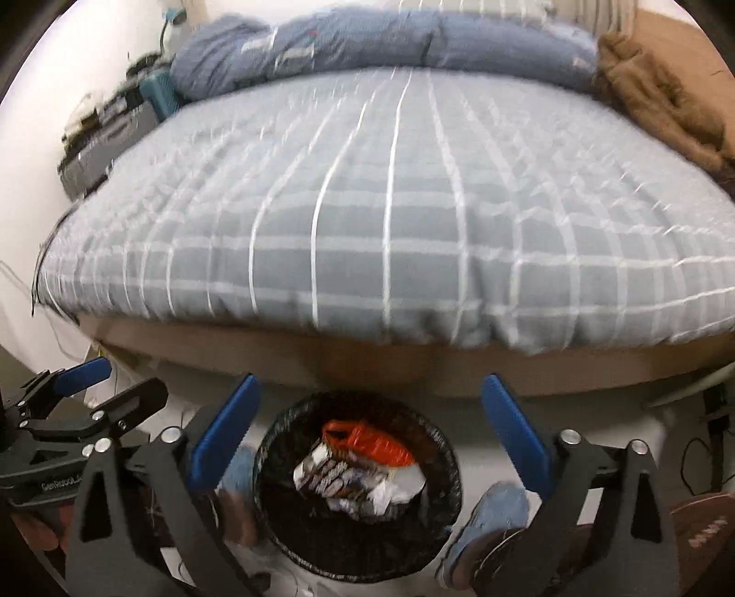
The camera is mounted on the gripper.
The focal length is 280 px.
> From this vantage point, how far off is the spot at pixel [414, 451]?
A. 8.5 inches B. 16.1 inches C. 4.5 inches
B
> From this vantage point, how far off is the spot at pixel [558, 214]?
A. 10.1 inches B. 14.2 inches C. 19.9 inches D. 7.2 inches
D
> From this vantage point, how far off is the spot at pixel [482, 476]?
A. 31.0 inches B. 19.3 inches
B
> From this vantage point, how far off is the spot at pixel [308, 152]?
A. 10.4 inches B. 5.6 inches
A
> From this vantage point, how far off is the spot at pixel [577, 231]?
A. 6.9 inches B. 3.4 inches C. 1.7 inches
A
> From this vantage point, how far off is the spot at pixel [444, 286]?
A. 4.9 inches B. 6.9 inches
B
